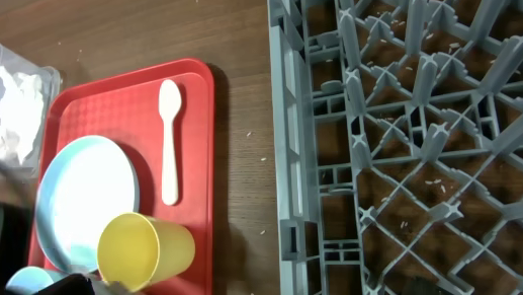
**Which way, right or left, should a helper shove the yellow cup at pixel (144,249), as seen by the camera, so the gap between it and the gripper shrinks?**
right

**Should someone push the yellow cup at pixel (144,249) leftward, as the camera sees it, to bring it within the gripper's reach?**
no

